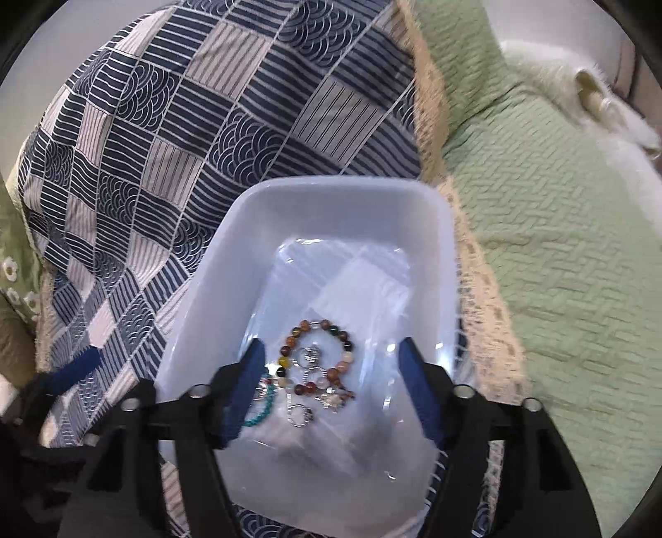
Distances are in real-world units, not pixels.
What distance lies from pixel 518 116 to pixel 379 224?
0.750 ft

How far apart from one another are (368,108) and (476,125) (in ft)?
0.425

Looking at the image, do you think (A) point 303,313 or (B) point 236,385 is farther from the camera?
(A) point 303,313

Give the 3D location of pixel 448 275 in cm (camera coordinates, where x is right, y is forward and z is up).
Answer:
(8.3, 16.4, 0.0)

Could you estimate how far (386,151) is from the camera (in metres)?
0.239

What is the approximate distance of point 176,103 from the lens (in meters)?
0.191

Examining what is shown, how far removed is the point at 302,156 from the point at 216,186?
0.333ft

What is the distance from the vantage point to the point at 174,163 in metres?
0.236

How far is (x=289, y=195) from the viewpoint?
253 mm

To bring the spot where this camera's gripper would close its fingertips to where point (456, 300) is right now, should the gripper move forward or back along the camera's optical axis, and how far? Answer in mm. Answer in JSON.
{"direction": "forward", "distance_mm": 25}

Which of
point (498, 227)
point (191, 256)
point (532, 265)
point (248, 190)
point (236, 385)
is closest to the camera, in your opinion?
point (236, 385)

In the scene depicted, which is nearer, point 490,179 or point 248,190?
point 490,179

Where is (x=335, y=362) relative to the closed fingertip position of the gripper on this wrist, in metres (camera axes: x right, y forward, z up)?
(0.004, 0.087, -0.040)

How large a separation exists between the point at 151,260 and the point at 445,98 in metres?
0.423

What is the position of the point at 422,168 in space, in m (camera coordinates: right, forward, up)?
(0.093, 0.227, 0.107)

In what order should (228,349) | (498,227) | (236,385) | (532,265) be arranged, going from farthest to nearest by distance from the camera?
(228,349)
(498,227)
(532,265)
(236,385)

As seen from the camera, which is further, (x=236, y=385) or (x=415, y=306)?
(x=415, y=306)

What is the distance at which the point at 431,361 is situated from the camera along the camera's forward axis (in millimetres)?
144

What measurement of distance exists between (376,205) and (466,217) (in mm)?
88

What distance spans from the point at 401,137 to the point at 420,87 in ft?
0.191

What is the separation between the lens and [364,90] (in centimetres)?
20.3

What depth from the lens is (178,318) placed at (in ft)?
0.624

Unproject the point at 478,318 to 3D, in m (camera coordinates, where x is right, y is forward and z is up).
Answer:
(0.121, 0.178, -0.034)

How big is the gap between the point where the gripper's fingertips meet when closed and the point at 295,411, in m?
0.112

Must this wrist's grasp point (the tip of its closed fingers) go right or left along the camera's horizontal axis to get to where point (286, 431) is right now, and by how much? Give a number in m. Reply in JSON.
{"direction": "left", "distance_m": 0.039}

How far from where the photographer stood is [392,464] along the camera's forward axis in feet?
0.533

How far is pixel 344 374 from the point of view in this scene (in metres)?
0.209
